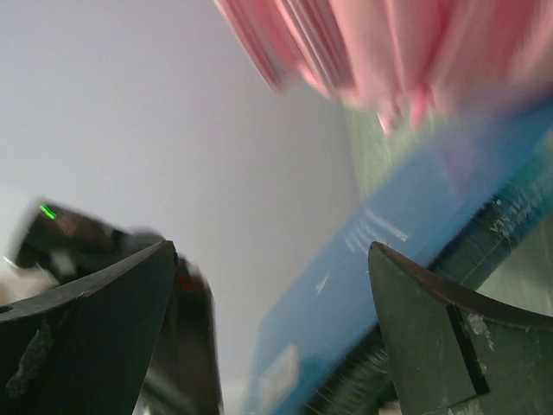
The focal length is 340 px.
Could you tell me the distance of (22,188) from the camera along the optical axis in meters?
0.72

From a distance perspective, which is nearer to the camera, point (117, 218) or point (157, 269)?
point (157, 269)

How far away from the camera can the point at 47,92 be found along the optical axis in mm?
694

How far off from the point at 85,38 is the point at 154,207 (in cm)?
36.5

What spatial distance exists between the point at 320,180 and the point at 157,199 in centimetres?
35.3

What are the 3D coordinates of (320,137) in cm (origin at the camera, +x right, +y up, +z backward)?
(7.6, 14.3, -70.7)

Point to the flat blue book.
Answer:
(390, 214)

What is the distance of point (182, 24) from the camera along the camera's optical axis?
0.67m

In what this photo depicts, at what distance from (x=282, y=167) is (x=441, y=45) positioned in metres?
0.59

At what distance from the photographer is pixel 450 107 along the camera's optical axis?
159mm

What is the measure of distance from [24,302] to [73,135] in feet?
2.49

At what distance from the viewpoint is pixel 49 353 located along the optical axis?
0.07 meters

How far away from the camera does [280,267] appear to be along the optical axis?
764 millimetres

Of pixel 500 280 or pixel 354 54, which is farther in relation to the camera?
pixel 500 280

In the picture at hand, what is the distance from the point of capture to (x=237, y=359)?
807 mm

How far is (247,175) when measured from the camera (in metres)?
0.72

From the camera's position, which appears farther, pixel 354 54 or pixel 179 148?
pixel 179 148

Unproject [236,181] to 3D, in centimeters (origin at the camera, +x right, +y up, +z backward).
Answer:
(-10.1, 5.3, -72.8)
